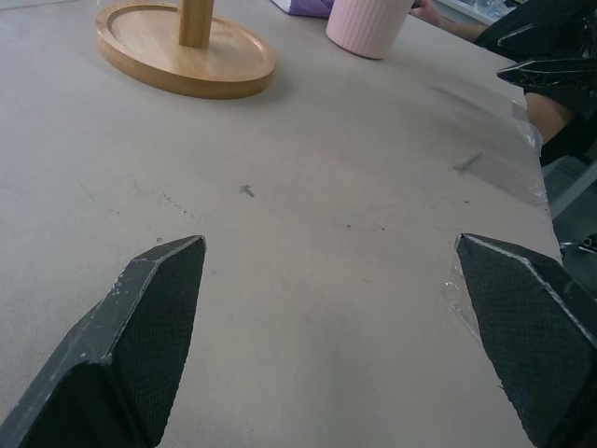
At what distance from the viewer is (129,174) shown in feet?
0.574

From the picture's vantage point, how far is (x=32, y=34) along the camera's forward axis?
243mm

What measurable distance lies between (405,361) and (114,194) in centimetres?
14.3

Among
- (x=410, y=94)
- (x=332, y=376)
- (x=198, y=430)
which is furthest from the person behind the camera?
(x=410, y=94)

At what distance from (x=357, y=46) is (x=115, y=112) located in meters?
0.280

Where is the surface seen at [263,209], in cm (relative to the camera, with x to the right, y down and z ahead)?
(-1.8, -0.8, 18.5)

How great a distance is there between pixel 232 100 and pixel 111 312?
22.0cm

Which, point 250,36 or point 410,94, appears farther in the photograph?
point 410,94

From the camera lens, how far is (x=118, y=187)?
167 millimetres

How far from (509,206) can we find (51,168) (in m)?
0.281

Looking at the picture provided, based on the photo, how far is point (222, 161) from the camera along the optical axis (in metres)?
0.203

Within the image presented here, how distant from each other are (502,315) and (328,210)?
0.128m

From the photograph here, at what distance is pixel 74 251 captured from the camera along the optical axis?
0.450ft

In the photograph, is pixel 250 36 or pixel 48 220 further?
pixel 250 36

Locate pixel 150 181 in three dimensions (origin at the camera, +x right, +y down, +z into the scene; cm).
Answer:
(-7.1, -2.1, 17.6)

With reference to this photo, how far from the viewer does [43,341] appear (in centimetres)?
11.2

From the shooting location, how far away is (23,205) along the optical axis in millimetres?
145

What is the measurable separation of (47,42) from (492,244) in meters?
0.291

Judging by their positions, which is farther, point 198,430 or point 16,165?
point 16,165

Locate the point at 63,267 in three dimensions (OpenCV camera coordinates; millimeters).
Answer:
(-85, 15, 131)

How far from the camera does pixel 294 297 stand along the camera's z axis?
0.152 metres

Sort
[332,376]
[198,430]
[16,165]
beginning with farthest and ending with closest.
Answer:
1. [16,165]
2. [332,376]
3. [198,430]

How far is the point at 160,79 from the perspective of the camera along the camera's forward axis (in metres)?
0.231
